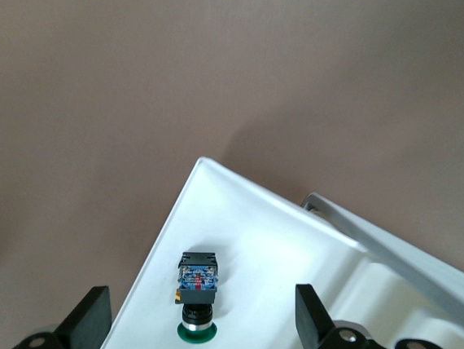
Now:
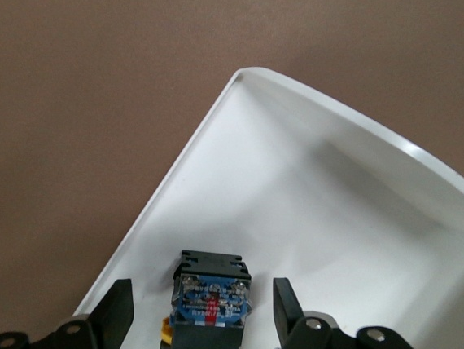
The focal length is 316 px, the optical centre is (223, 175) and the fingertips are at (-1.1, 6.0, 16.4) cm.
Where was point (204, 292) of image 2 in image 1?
[193, 274]
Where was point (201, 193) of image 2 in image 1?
[190, 222]
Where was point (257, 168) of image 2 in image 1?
[218, 206]
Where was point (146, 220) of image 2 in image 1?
[163, 239]
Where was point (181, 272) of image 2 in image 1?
[180, 265]
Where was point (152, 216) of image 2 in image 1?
[166, 236]
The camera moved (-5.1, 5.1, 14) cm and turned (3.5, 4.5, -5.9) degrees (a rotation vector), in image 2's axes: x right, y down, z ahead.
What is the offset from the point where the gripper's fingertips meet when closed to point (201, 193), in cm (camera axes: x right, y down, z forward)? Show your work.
Match in image 1: (190, 222)
Lens distortion: small
Without the rotation = (190, 222) rotated by (-3.5, -4.5, 5.9) degrees = (158, 238)
Parallax in y = 238 - 193 = 45 px
Pixels from centre = 238 - 175 = 63 px
Depth = (focal length * move down - pixels from centre * move ahead) / parallax = (316 * 5.1 - 63 * 14) / 45 = (1611.6 - 882) / 45 = 729.6 / 45 = 16.2 cm
Right of the camera = (x - centre x) * depth / focal length = (201 - 223) * 16.2 / 316 = -1.1 cm
Down from the camera = (y - centre y) * depth / focal length = (193 - 175) * 16.2 / 316 = 0.9 cm
Offset = (right, down, depth) - fingertips = (-1.1, 0.9, 16.2) - (-1.1, 6.0, 16.4) = (0.0, -5.1, -0.2) cm
If I closed now, would that point be between the fingertips? no
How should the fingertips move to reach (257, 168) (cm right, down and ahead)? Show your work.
Match in image 1: (218, 206)
Lens distortion: small
Without the rotation = (218, 206) rotated by (-3.5, -4.5, 5.9) degrees = (189, 224)
Parallax in x = 189 - 257 = -68 px
Pixels from centre = 189 - 223 = -34 px
Depth = (focal length * move right - pixels from centre * move ahead) / parallax = (316 * (-5.1) - (-34) * 14) / (-68) = (-1611.6 - (-476)) / (-68) = -1135.6 / (-68) = 16.7 cm
Right of the camera = (x - centre x) * depth / focal length = (257 - 223) * 16.7 / 316 = 1.8 cm
Down from the camera = (y - centre y) * depth / focal length = (168 - 175) * 16.7 / 316 = -0.4 cm
Offset = (right, down, depth) - fingertips = (1.8, -0.4, 16.7) - (-1.1, 6.0, 16.4) = (2.9, -6.4, 0.3) cm
If I closed now, would that point be between the fingertips? no
